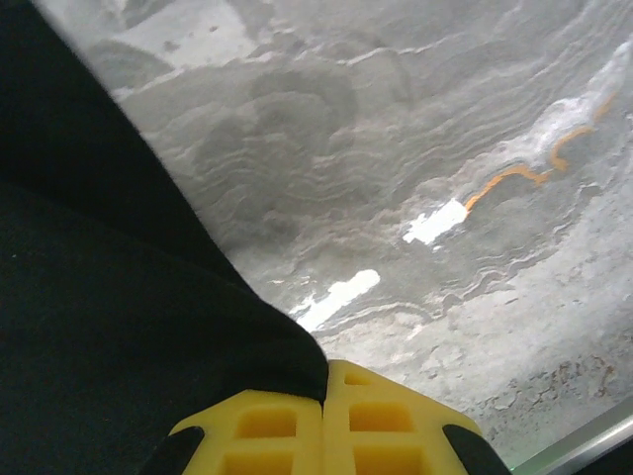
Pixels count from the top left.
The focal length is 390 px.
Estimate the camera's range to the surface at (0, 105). 109 mm
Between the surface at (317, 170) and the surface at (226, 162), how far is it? 28 mm
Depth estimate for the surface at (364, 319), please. 135 mm
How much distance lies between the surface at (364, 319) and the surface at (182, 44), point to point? 103 mm
